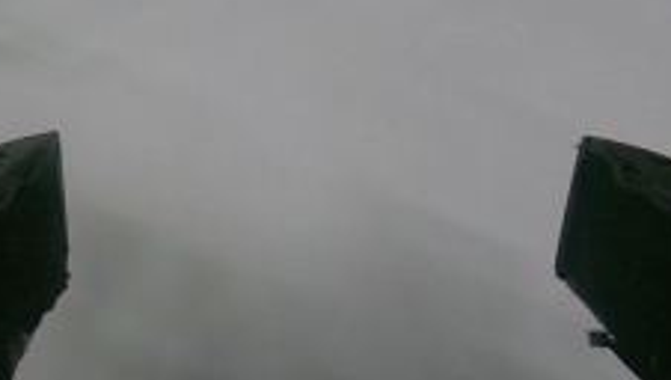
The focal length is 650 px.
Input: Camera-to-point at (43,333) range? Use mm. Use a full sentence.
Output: The range from the camera to the point at (43,333) is 126 millimeters.
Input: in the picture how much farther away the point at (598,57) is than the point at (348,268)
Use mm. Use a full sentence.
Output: The camera's distance to the point at (598,57) is greater than its distance to the point at (348,268) by 71 millimeters.
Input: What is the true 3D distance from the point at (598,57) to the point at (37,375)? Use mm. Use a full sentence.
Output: Between the point at (598,57) and the point at (37,375), the distance is 195 millimeters.
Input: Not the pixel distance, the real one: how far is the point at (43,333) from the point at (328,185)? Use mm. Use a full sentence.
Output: The straight-line distance between the point at (43,333) and the point at (328,185) is 76 millimeters.
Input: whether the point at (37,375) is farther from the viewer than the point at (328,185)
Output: no
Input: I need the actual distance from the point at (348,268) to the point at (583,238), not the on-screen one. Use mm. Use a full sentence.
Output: Measured in 3D, the distance from the point at (348,268) to the point at (583,238) is 66 millimeters.
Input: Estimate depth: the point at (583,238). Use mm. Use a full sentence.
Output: The point at (583,238) appears at a camera distance of 96 millimeters.
